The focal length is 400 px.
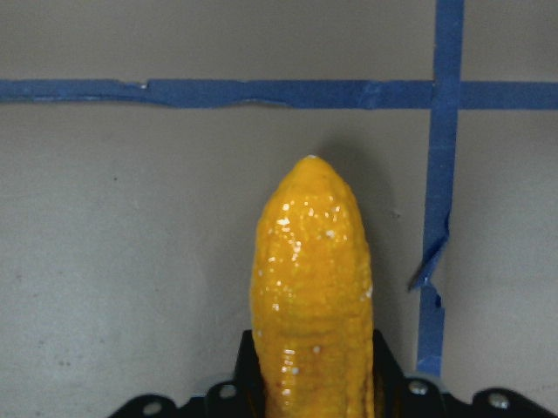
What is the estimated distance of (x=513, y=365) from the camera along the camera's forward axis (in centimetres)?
15.9

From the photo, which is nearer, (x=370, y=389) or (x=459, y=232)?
(x=370, y=389)

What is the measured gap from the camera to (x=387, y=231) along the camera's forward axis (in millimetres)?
148

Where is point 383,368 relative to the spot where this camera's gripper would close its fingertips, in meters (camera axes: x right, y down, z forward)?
(0.020, -0.009, -0.033)

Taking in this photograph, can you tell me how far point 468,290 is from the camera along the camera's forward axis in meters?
0.153

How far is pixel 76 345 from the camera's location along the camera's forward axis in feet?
0.504

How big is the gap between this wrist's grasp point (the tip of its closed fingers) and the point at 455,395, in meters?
0.060

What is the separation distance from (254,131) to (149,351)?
0.093 m

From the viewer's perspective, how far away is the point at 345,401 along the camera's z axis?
12.3 cm

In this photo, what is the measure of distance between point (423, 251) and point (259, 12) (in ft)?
0.337

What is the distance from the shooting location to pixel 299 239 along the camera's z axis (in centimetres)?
12.1

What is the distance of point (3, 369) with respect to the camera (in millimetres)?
155

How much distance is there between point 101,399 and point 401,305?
12.2 cm

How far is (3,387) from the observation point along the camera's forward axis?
6.14 inches

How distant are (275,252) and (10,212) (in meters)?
0.099

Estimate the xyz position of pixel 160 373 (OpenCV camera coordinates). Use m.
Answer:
(-0.048, 0.065, 0.156)

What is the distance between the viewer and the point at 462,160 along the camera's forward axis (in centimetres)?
14.5

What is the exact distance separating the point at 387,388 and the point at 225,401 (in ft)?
0.155

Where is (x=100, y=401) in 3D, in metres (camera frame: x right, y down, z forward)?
(-0.072, 0.077, 0.158)

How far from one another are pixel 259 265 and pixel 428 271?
67 millimetres

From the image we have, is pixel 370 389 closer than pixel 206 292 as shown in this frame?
Yes

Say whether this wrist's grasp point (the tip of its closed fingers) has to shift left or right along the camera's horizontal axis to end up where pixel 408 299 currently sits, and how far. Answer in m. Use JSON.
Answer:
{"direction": "right", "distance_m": 0.036}

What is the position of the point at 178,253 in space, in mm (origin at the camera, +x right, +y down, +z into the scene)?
(-39, 18, 148)
